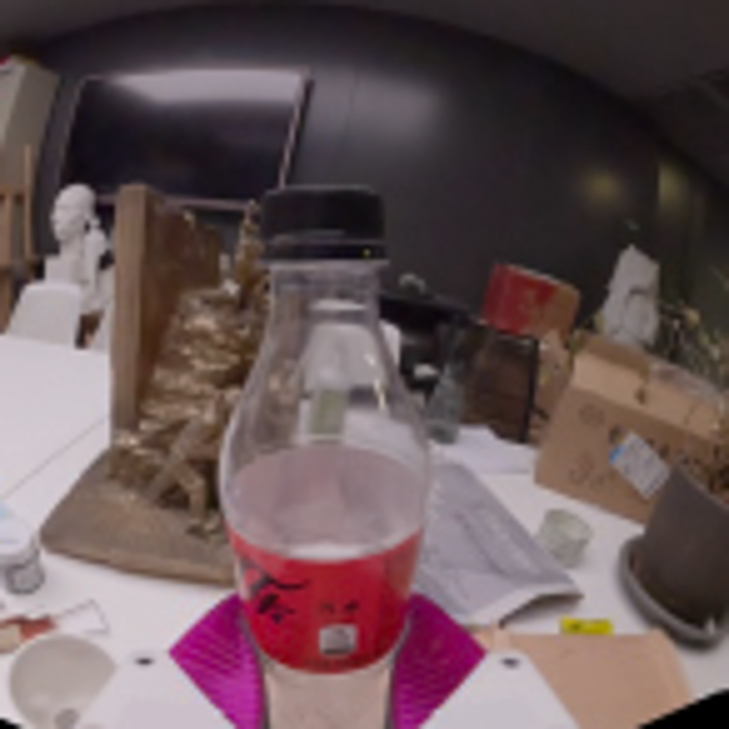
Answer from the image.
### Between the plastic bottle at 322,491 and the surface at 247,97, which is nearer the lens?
The plastic bottle at 322,491

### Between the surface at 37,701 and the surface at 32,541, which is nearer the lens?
The surface at 37,701

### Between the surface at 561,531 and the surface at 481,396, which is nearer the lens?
The surface at 561,531

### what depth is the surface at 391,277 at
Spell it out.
Eight feet

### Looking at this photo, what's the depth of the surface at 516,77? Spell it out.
Seven feet

